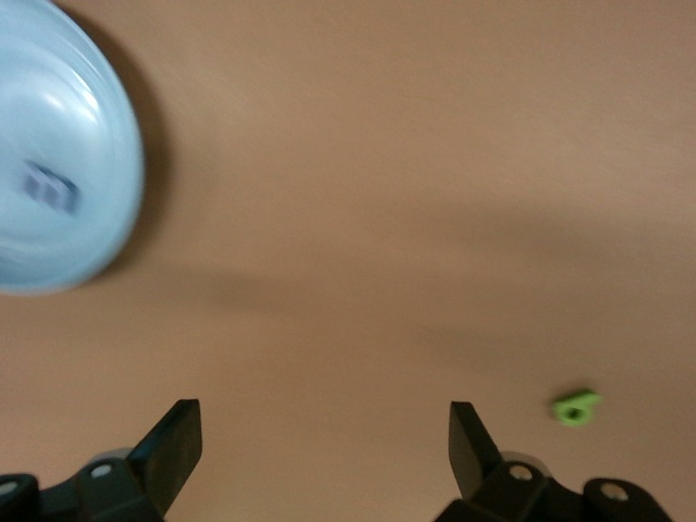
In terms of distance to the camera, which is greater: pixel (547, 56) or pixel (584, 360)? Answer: pixel (584, 360)
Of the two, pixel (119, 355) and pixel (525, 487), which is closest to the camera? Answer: pixel (525, 487)
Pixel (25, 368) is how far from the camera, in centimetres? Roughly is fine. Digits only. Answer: 34
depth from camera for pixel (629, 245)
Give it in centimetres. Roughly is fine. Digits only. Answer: 30
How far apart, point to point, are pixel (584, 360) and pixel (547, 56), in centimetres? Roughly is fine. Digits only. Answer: 22
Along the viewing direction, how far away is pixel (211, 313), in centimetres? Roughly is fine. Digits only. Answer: 32
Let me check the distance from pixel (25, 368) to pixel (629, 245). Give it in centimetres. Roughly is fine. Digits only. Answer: 48
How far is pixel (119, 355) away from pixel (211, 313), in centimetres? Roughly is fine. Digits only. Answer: 9
